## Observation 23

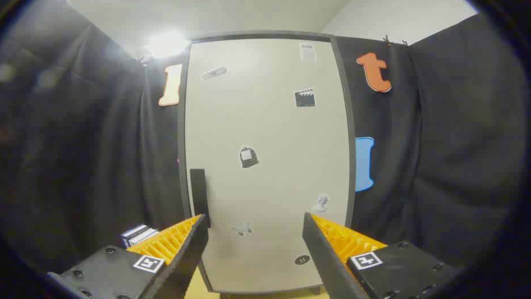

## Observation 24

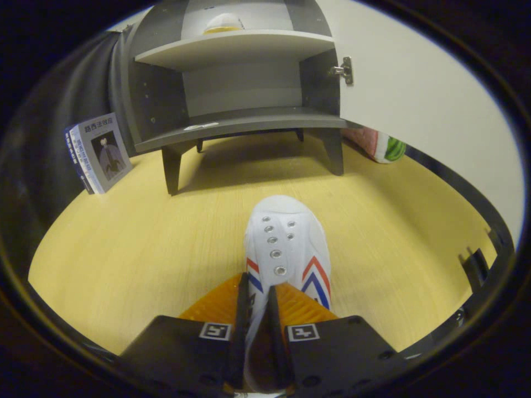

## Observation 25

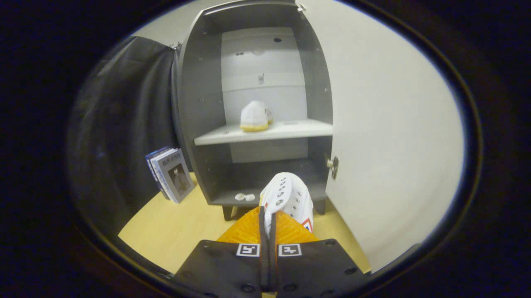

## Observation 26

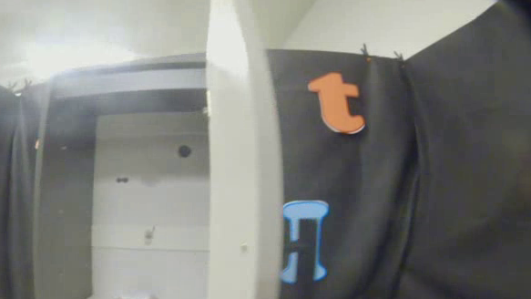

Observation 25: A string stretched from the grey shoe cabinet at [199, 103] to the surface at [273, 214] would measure thirty-five centimetres.
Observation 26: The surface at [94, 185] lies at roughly sixty-nine centimetres from the camera.
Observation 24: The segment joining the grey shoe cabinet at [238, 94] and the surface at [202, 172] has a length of twenty-eight centimetres.
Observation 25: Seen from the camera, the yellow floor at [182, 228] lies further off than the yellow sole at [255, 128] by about nine centimetres.
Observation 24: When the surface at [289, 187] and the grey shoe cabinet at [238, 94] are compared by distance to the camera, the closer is the surface at [289, 187].
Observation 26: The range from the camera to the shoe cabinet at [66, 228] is fifty-one centimetres.
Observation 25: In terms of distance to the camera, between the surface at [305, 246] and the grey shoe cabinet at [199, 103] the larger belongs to the grey shoe cabinet at [199, 103].
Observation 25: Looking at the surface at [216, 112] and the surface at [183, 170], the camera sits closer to the surface at [216, 112].
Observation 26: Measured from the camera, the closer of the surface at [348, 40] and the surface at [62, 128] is the surface at [62, 128].
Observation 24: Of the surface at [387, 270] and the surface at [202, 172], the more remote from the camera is the surface at [202, 172].
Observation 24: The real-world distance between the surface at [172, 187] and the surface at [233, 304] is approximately thirty centimetres.
